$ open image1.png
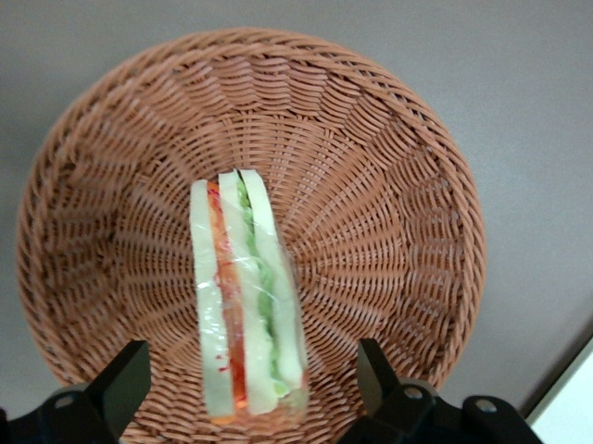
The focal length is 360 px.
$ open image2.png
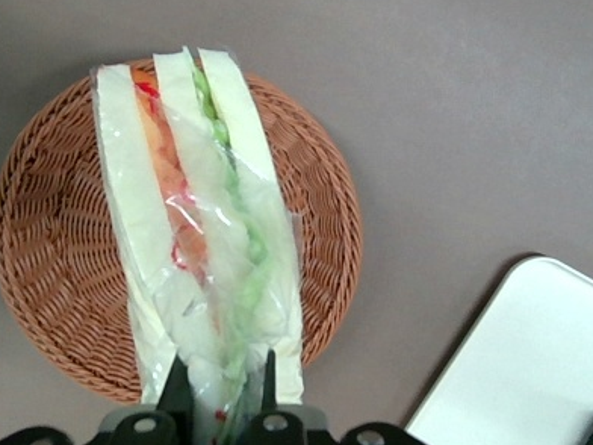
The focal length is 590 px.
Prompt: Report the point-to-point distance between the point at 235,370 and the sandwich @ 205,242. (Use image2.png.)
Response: That's roughly 3 cm.

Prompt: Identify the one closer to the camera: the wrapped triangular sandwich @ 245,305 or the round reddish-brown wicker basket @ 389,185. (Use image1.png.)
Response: It's the wrapped triangular sandwich.

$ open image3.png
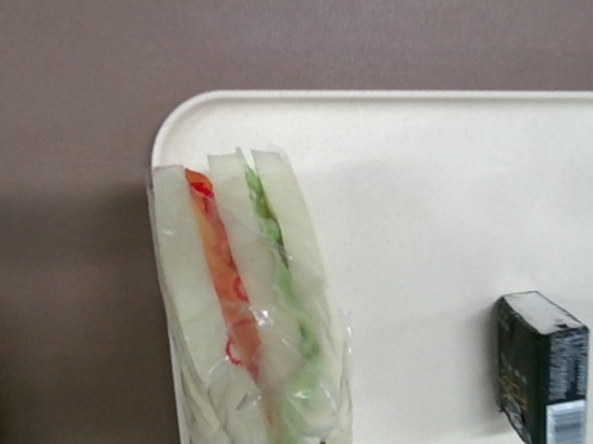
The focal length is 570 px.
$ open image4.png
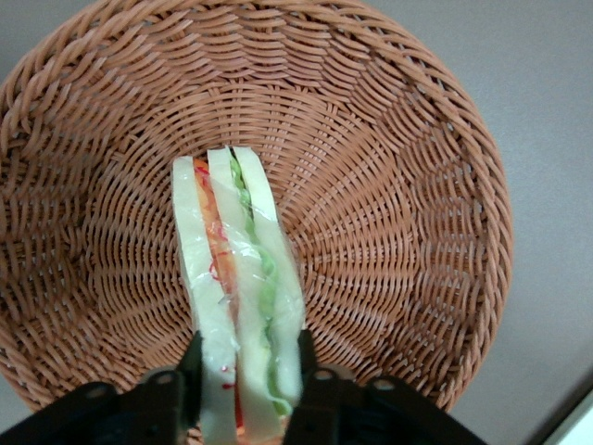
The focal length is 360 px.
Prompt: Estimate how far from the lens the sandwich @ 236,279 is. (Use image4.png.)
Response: Depth: 15 cm.

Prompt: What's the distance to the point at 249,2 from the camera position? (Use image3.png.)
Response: 27 cm.

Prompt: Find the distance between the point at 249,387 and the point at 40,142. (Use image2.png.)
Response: I'd say 37 cm.

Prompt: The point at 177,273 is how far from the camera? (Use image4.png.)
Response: The depth is 23 cm.

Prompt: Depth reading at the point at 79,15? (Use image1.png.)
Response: That's 24 cm.

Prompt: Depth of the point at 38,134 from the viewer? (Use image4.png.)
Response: That's 18 cm.

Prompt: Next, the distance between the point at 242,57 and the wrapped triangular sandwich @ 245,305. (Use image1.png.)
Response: Roughly 14 cm.

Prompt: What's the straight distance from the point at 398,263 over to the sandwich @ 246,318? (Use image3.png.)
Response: 15 cm

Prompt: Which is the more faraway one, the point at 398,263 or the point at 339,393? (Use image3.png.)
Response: It's the point at 398,263.

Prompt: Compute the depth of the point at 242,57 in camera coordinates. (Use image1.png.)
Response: Its depth is about 20 cm.

